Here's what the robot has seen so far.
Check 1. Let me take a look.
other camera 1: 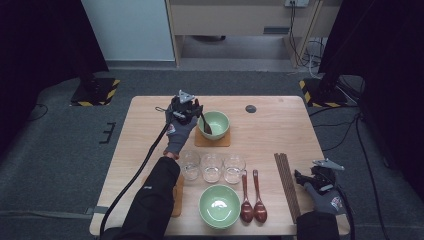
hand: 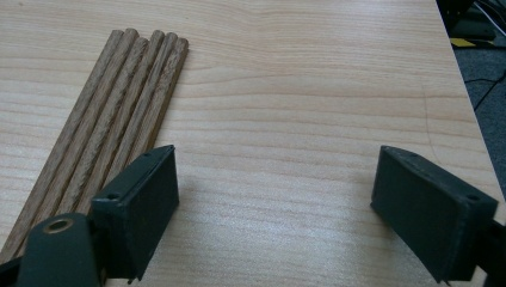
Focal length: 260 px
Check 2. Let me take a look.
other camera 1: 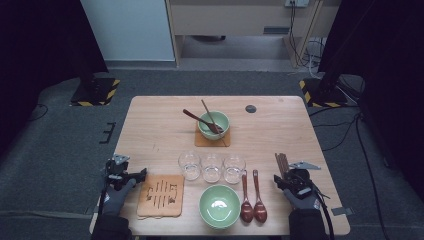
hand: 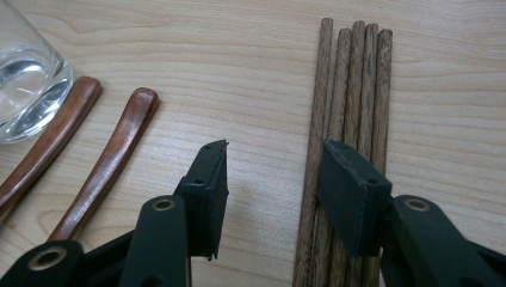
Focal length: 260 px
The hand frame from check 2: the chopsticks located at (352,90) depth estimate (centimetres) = 13.0
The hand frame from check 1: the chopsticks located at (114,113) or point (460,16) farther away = point (460,16)
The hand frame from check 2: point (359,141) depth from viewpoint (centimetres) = 11.8
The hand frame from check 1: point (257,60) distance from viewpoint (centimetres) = 14.0
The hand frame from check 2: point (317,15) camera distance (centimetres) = 16.2
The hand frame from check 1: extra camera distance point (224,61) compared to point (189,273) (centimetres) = 4.9
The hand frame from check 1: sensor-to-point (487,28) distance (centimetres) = 107.7
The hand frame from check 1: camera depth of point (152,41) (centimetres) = 13.9
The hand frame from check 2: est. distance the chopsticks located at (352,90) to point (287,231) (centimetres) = 7.6
